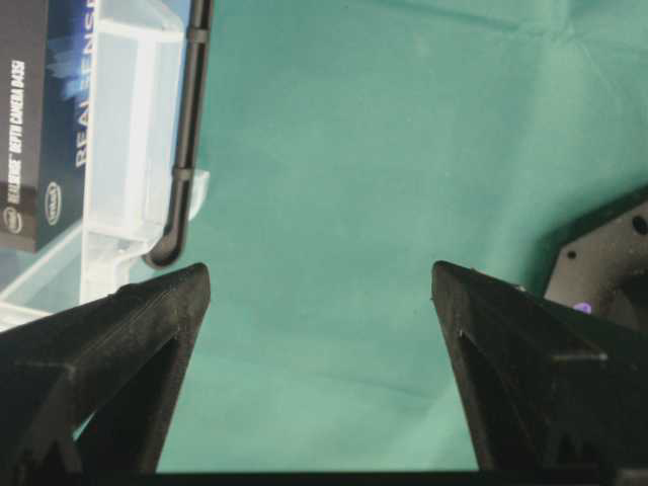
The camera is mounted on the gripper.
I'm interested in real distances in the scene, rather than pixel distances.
Between pixel (481,57) and pixel (180,177), what's the distance?

7.2 in

What's the distance to pixel (140,396) from the camera position?

5.0 in

Compare the depth of pixel (340,305) and pixel (481,57); which is closer to the camera?

Pixel (481,57)

What distance separates pixel (294,391) from the camera?

17.9 in

In three-dimensional space, how far apart are pixel (340,305) and pixel (182,96)?

7.6 in

what is distance of pixel (182,96) to the camera

11.0 in

